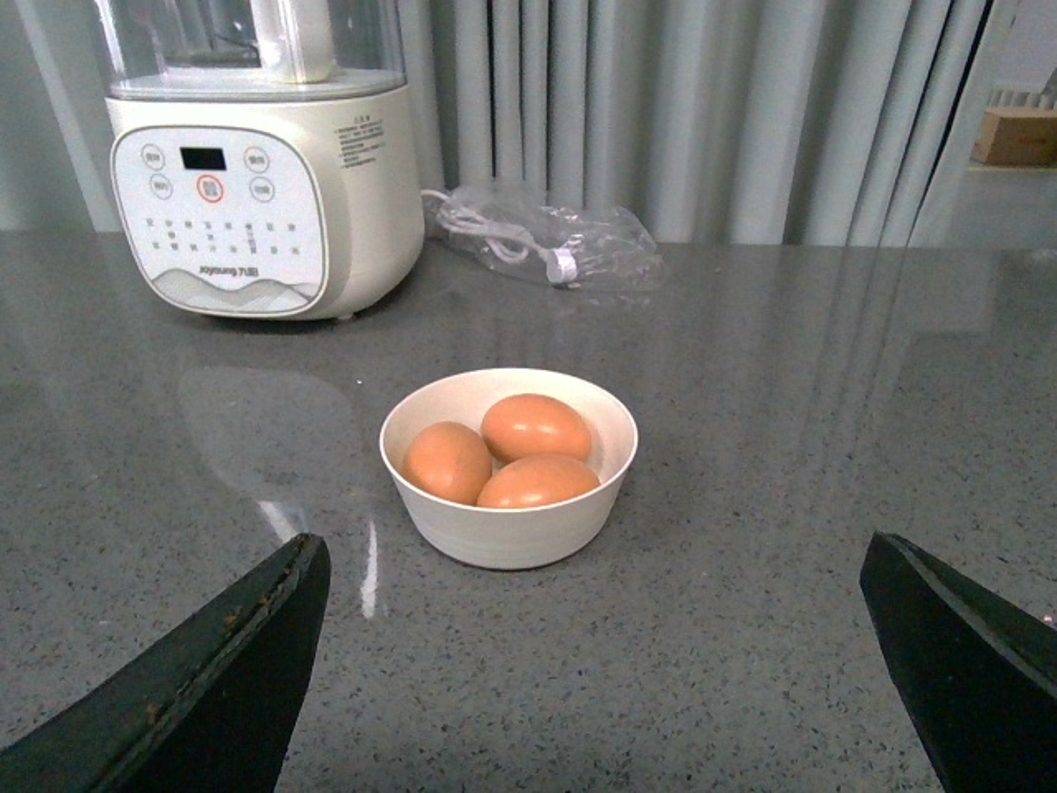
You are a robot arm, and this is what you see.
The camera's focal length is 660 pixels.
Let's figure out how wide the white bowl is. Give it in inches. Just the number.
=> 4.2
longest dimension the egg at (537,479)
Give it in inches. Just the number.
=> 1.9
